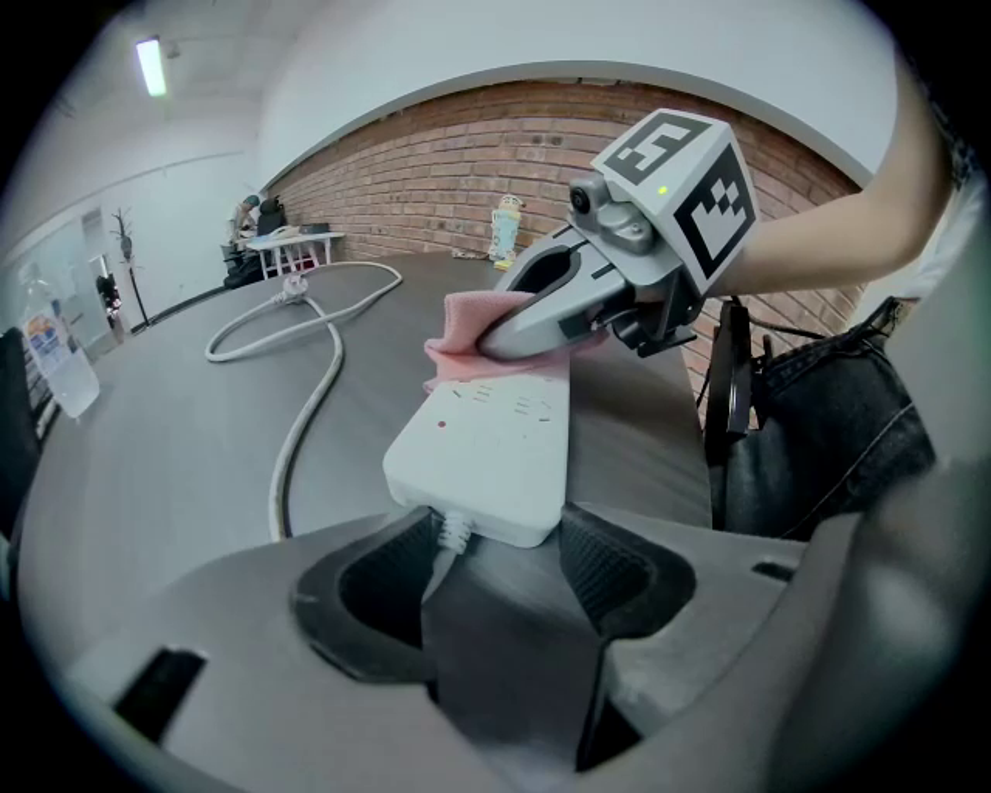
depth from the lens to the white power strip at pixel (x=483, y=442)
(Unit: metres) About 0.115 metres.
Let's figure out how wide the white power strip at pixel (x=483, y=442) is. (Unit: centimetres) About 8.8 centimetres.
